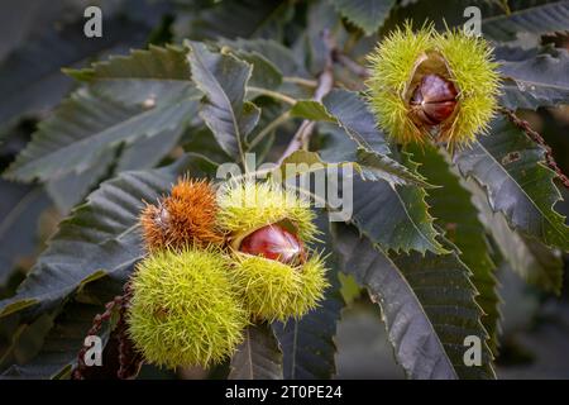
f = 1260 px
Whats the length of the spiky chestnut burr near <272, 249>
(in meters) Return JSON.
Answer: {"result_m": 0.065}
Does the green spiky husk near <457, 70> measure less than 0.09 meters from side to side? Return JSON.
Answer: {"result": true}
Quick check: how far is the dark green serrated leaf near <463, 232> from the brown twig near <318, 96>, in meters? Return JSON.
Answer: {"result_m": 0.116}
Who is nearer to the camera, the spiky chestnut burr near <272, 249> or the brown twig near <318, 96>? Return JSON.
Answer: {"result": "spiky chestnut burr"}
